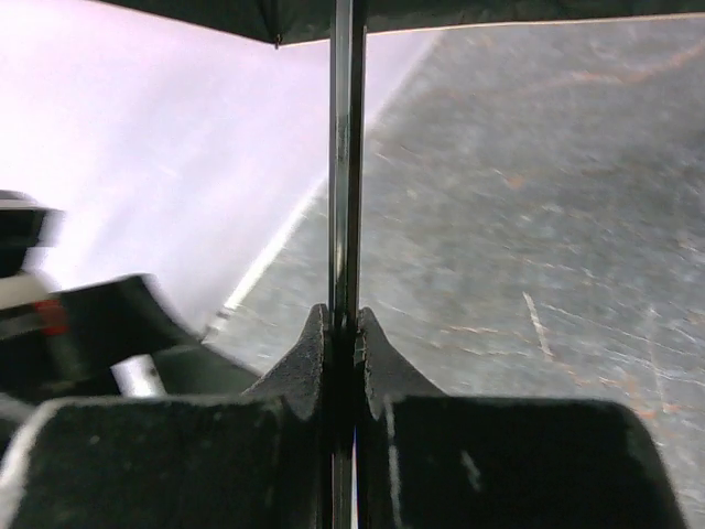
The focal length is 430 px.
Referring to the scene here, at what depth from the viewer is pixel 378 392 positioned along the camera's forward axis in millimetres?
77

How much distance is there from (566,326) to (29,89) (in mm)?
593

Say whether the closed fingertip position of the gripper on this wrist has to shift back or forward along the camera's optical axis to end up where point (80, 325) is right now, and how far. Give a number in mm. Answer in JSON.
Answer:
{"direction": "forward", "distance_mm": 84}

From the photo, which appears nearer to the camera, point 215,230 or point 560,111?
point 560,111

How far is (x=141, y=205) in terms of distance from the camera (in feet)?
1.901

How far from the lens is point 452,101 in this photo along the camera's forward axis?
22.87 inches

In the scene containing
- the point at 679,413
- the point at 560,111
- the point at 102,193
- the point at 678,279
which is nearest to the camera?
the point at 679,413

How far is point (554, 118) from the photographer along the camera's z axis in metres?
0.482

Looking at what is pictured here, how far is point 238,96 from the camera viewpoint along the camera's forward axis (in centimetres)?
58.9

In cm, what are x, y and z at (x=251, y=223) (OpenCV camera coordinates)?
(-15.8, -6.9, 69.0)

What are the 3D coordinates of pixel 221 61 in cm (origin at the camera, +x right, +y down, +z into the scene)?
(-16.7, -26.6, 55.7)

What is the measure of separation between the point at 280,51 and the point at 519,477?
0.654 metres

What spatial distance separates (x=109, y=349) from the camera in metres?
0.241

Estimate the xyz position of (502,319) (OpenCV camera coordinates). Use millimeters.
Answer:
(147, 51, 417)

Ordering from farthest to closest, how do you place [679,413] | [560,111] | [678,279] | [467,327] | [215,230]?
[215,230] > [560,111] > [467,327] > [678,279] > [679,413]

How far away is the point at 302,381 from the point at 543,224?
41.1 cm

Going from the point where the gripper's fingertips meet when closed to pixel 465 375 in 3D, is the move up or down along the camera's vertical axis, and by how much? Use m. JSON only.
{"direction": "down", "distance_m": 0.087}

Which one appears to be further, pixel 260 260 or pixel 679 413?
pixel 260 260

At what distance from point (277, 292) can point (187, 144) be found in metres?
0.233

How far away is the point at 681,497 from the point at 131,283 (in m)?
0.395

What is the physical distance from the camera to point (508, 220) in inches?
18.07

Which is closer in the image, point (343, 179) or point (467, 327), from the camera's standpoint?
point (343, 179)

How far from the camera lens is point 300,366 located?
0.094 metres

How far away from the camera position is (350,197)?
0.103m

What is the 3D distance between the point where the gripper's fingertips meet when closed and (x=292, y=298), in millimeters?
445

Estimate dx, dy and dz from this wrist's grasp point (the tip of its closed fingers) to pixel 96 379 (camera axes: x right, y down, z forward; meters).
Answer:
(-0.134, 0.043, 0.080)

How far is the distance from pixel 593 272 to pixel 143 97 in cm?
53.5
